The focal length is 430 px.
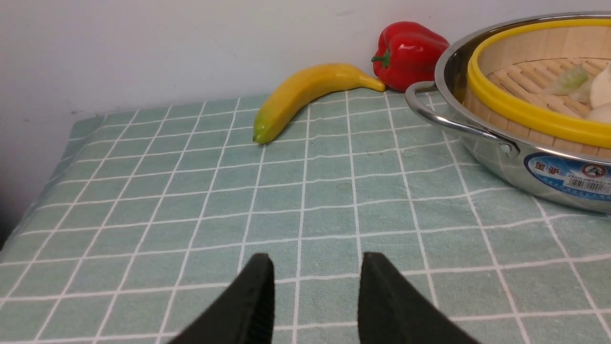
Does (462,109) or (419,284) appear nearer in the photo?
(419,284)

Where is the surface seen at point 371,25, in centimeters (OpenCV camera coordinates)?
(7.8, -18.3, 52.1)

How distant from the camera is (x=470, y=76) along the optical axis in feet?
1.187

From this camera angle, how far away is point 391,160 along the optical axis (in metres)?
0.413

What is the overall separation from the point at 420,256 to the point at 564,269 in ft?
0.306

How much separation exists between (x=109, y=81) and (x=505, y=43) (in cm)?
47.9

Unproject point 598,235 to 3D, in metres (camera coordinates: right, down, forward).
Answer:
(0.207, 0.041, 0.308)

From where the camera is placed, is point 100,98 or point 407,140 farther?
point 100,98

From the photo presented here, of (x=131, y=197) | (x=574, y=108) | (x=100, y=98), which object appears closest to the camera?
(x=574, y=108)

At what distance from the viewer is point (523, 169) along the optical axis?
0.314m

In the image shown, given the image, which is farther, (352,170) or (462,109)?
(352,170)

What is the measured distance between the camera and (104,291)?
1.087 feet

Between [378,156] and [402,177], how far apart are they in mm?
40

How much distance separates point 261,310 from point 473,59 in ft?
1.145

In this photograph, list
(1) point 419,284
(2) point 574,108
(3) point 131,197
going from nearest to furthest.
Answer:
(1) point 419,284 → (2) point 574,108 → (3) point 131,197

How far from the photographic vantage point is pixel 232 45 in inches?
21.19

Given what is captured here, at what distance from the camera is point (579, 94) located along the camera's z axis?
0.376 m

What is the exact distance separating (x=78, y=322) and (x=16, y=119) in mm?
427

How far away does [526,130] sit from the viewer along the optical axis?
311 mm

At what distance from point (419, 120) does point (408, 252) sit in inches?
7.46

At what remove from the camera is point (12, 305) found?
0.332 meters

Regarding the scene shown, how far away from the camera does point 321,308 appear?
0.961 ft

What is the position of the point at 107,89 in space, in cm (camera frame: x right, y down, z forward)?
(-26.6, -11.8, 57.7)
